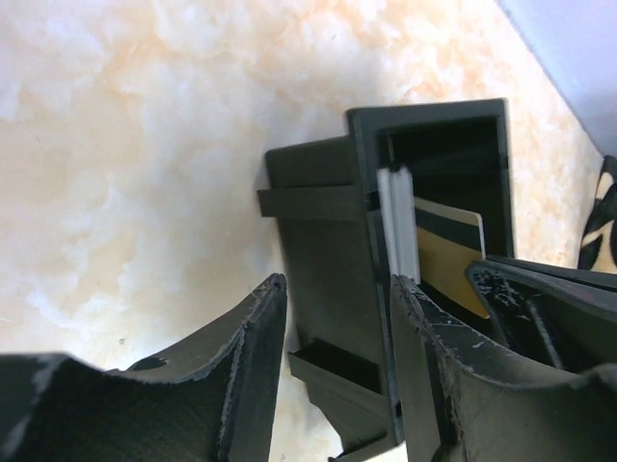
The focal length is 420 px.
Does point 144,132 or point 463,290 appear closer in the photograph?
point 144,132

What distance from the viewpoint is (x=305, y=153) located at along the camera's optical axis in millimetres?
186

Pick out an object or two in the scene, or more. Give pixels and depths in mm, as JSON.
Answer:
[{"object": "tan-yellow card", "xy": [447, 256], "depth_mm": 210}]

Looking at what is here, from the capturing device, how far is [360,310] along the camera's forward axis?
0.583 feet

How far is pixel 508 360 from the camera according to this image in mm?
76

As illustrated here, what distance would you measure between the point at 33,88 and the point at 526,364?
0.18 m

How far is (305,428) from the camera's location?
24.4 centimetres

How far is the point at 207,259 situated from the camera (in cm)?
20.2

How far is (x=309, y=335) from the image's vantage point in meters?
0.22

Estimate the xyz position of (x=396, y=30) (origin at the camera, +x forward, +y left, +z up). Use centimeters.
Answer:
(27.9, -6.0, 13.7)

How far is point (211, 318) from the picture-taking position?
204 millimetres

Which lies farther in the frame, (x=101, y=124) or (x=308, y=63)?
(x=308, y=63)

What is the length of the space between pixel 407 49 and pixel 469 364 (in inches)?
10.43

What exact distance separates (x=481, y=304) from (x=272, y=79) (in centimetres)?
15.5

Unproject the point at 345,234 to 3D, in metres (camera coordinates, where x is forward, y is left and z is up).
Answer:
(0.172, -0.016, -0.001)

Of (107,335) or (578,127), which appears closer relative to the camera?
(107,335)

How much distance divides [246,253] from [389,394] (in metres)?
0.10

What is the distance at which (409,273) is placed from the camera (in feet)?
0.59
